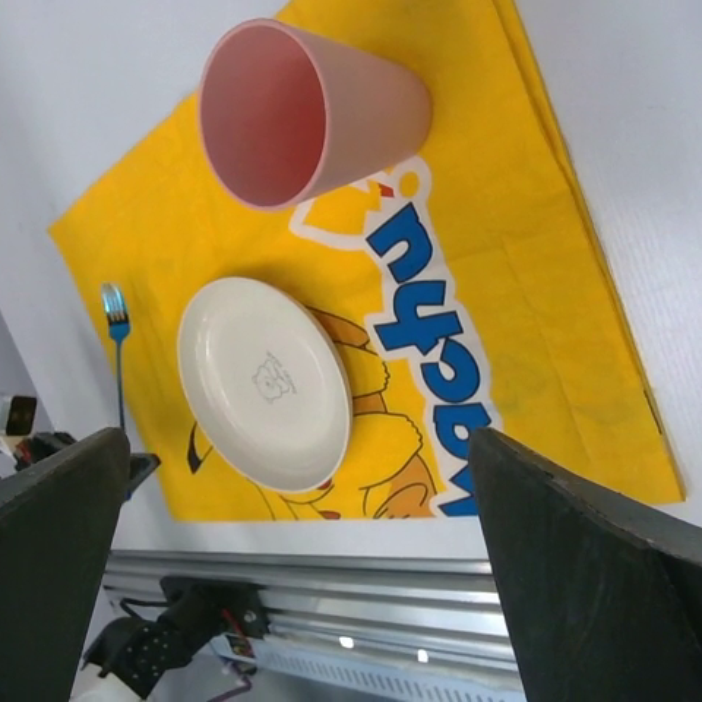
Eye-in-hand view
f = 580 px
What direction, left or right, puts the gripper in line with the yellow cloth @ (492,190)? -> For the yellow cloth @ (492,190), it's right.
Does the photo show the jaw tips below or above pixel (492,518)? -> The jaw tips appear above pixel (492,518) in the photo.
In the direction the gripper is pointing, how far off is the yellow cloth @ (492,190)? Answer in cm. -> 21.6 cm.
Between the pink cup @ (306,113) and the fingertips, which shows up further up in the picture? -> The pink cup @ (306,113) is further up in the picture.
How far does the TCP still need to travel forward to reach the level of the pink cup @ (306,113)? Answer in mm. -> Something like 258 mm.
